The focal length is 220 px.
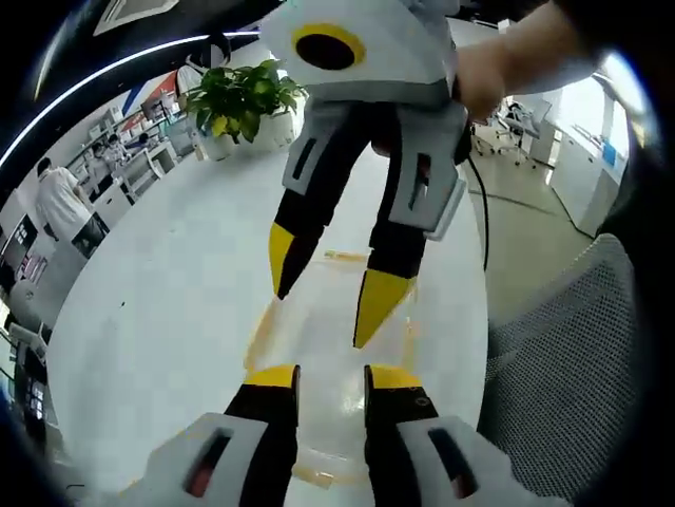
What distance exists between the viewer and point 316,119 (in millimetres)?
113

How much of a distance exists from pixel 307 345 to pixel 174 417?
20.4 centimetres

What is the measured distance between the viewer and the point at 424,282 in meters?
0.25

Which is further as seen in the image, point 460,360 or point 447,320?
point 447,320

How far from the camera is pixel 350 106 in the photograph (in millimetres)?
102

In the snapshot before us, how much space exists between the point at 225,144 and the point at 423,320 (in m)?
0.80

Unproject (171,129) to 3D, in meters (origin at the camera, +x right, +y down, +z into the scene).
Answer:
(-1.887, -1.522, 1.723)

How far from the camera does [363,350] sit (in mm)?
212

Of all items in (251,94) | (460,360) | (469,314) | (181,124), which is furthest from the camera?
(181,124)

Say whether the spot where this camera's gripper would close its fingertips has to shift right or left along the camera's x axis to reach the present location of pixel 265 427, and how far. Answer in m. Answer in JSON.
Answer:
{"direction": "left", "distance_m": 0.020}

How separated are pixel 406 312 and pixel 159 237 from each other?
54.9cm

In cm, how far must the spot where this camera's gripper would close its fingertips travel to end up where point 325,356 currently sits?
10.0

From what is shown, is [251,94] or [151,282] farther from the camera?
[251,94]

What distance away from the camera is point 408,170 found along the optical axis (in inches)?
3.51

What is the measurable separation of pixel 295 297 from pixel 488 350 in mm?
242

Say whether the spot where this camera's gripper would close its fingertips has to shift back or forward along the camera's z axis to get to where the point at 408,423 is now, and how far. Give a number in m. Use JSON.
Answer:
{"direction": "back", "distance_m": 0.070}

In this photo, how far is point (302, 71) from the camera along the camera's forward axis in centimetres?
7.3

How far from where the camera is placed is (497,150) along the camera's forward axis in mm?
2169

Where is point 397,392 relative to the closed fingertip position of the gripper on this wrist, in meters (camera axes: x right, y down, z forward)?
(0.027, 0.002, -0.049)

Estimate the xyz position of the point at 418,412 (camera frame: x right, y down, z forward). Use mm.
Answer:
(29, 52, 61)

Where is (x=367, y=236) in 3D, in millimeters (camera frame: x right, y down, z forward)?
(47, -35, 313)

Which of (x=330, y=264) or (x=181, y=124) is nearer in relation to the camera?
(x=330, y=264)

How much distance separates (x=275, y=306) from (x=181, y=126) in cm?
285.3

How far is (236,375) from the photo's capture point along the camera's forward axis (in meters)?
0.21

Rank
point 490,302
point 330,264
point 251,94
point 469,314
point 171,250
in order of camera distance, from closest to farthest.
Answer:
point 469,314, point 330,264, point 171,250, point 251,94, point 490,302

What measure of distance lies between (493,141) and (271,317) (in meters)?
3.70

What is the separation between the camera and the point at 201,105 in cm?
42.7
